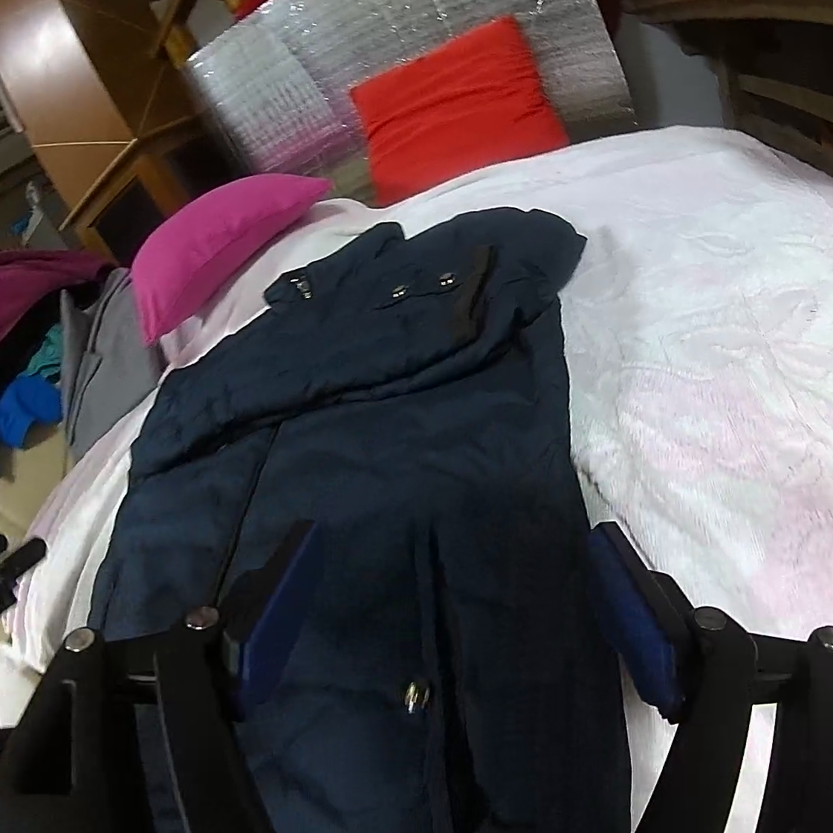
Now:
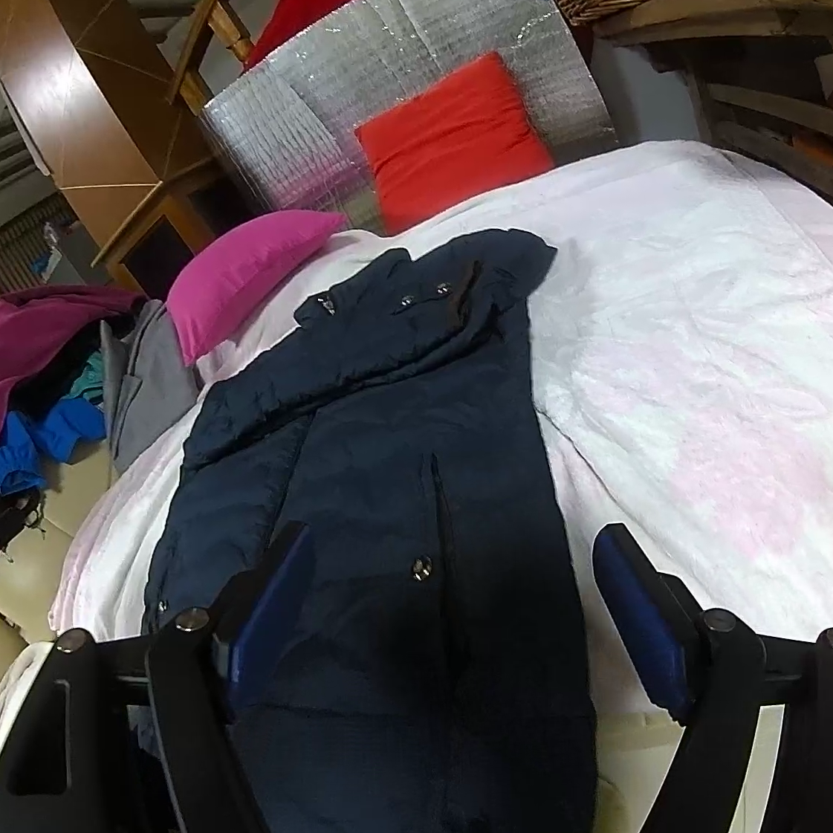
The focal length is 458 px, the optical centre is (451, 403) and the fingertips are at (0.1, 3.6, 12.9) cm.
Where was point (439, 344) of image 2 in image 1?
[441, 358]
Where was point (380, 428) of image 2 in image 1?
[359, 468]
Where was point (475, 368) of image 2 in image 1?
[489, 396]
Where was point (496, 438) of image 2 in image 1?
[520, 508]
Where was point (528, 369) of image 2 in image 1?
[565, 408]
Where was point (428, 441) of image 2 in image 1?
[424, 498]
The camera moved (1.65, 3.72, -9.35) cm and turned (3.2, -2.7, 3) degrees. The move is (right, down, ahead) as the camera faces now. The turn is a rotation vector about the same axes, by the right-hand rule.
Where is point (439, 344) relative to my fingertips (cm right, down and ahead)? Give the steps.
Same point in image 1: (441, 358)
Lens distortion: small
Corrected for the turn = (441, 358) rotated by (-3.2, 2.7, -3) degrees = (461, 384)
Parallax in y = 384 - 344 = 40 px
Pixels from centre = 384 - 403 = -19 px
Depth = (focal length * move down - pixels from centre * move ahead) / parallax = (458 * 3.72 - (-19) * (-9.35)) / 40 = (1703.76 - 177.65) / 40 = 1526.11 / 40 = 38.2 cm
Right of the camera = (x - centre x) * depth / focal length = (439 - 451) * 38.2 / 458 = -1.0 cm
Down from the camera = (y - centre y) * depth / focal length = (344 - 403) * 38.2 / 458 = -4.9 cm
From the fingertips = (right, down, depth) - fingertips = (-1.0, -4.9, 38.2) - (0.1, 3.6, 12.9) = (-1.1, -8.5, 25.3) cm
Would closing now pinch that exact spot? no
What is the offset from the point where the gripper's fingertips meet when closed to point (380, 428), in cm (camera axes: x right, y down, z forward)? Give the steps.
Same point in image 1: (359, 468)
Lens distortion: small
Corrected for the turn = (359, 468) rotated by (-3.2, 2.7, -3) degrees = (385, 498)
Parallax in y = 498 - 428 = 70 px
Pixels from centre = 498 - 403 = 95 px
Depth = (focal length * move down - pixels from centre * move ahead) / parallax = (458 * 3.72 - 95 * (-9.35)) / 70 = (1703.76 - (-888.25)) / 70 = 2592.01 / 70 = 37.0 cm
Right of the camera = (x - centre x) * depth / focal length = (380 - 451) * 37.0 / 458 = -5.7 cm
Down from the camera = (y - centre y) * depth / focal length = (428 - 403) * 37.0 / 458 = 2.0 cm
From the fingertips = (right, down, depth) - fingertips = (-5.7, 2.0, 37.0) - (0.1, 3.6, 12.9) = (-5.8, -1.6, 24.1) cm
Would closing now pinch that exact spot? no
